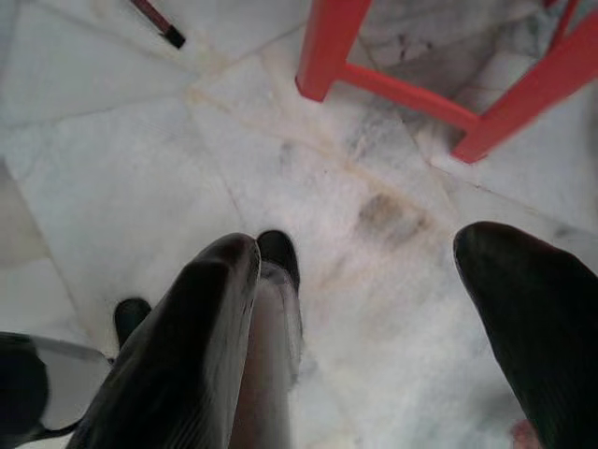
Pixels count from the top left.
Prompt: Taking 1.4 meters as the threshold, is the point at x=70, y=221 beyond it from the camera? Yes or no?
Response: No.

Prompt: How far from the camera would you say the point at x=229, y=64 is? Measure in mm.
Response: 643 millimeters.

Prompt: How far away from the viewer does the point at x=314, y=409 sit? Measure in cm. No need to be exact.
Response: 64 centimeters.

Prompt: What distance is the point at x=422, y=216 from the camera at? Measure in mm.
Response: 639 millimeters.

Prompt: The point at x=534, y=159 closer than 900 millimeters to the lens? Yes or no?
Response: Yes.

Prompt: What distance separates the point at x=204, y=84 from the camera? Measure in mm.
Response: 644 millimeters.

